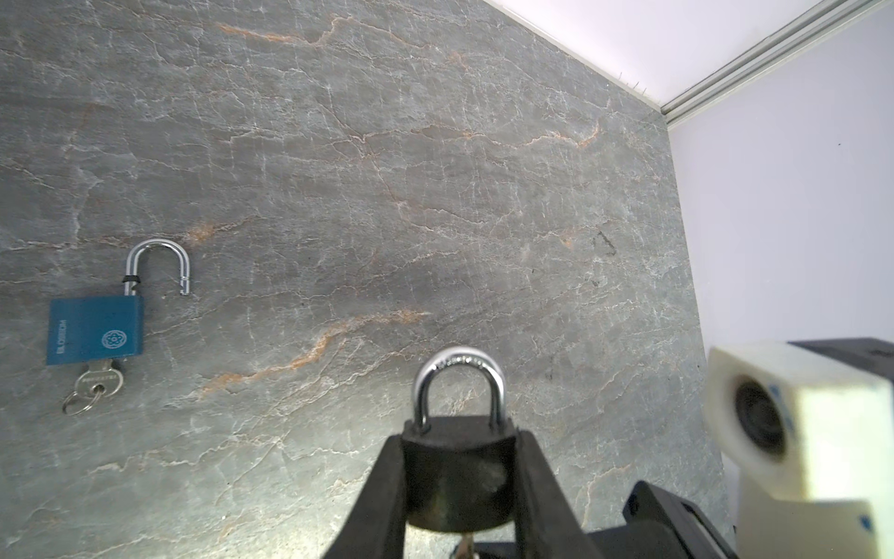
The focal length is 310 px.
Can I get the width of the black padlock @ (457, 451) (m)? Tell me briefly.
0.031m
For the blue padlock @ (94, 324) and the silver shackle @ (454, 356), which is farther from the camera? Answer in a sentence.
The blue padlock, it's more distant.
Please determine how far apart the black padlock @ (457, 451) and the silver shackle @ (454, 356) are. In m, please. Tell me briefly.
approx 0.023m
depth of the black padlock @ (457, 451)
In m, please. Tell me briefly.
Roughly 0.082m.
